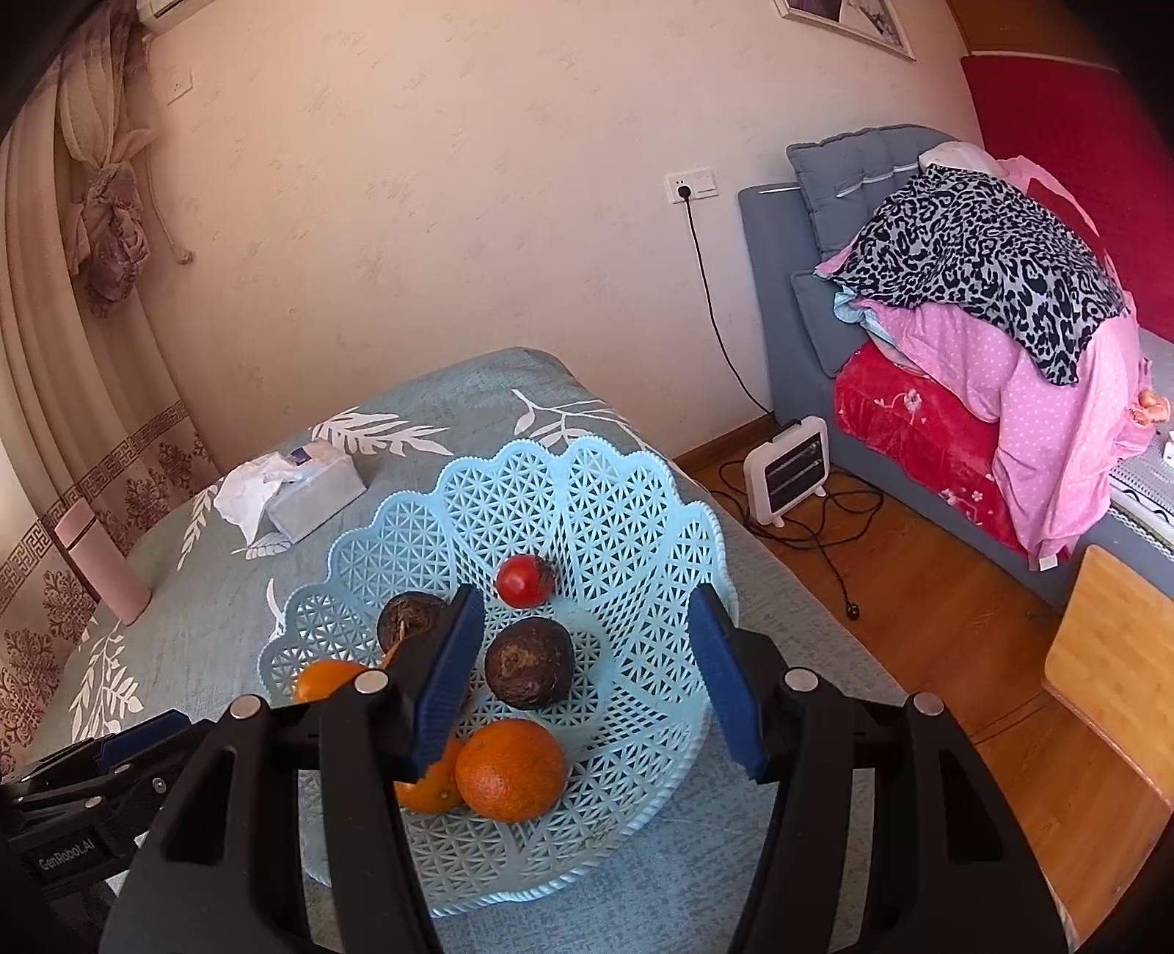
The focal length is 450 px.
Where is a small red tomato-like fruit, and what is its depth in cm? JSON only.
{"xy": [523, 577], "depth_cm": 20.6}
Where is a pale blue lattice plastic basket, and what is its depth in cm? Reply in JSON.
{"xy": [629, 551], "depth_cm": 19.6}
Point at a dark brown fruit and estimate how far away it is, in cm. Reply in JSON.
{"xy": [409, 614], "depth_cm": 19.9}
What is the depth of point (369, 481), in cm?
39.9
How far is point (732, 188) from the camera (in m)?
1.132
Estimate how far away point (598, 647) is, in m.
0.186
